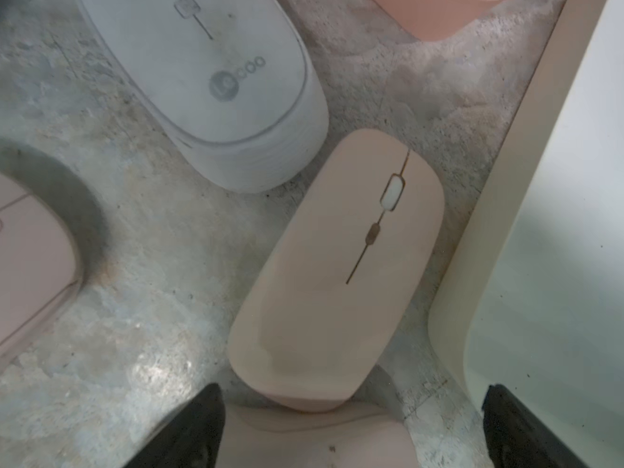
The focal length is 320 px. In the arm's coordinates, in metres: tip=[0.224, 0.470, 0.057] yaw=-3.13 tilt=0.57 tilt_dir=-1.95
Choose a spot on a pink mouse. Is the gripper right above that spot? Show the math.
Pink mouse: pixel (315, 458)
Going straight down, the gripper lands at: (332, 369)
Error right in the picture: about -0.008 m
Error up in the picture: about -0.025 m
Picture right, in the arm's axes = (cos(yaw), sin(yaw)) = (cos(-3.13), sin(-3.13)) = (-1.000, -0.012)
Picture up, in the arm's axes = (-sin(yaw), cos(yaw)) = (0.012, -1.000)
Move = error right * picture right + error up * picture up = -0.008 * (-1.000, -0.012) + (-0.025) * (0.012, -1.000) = (0.008, 0.025) m
New position = tip + move = (0.224, 0.470) + (0.008, 0.025) = (0.232, 0.495) m
Length of the move = sqrt(0.008^2 + 0.025^2) = 0.026 m
Lined up (within 0.02 m)? 0.026 >= 0.02, so no
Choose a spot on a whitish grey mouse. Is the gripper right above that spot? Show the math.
Whitish grey mouse: pixel (208, 67)
Going straight down, the gripper lands at: (332, 369)
Error right in the picture: about -0.045 m
Error up in the picture: about 0.097 m
Picture right, in the arm's axes = (cos(yaw), sin(yaw)) = (cos(-3.13), sin(-3.13)) = (-1.000, -0.012)
Picture up, in the arm's axes = (-sin(yaw), cos(yaw)) = (0.012, -1.000)
Move = error right * picture right + error up * picture up = -0.045 * (-1.000, -0.012) + 0.097 * (0.012, -1.000) = (0.046, -0.096) m
New position = tip + move = (0.224, 0.470) + (0.046, -0.096) = (0.270, 0.374) m
Length of the move = sqrt(0.046^2 + (-0.096)^2) = 0.106 m
Lined up (within 0.02 m)? 0.106 >= 0.02, so no
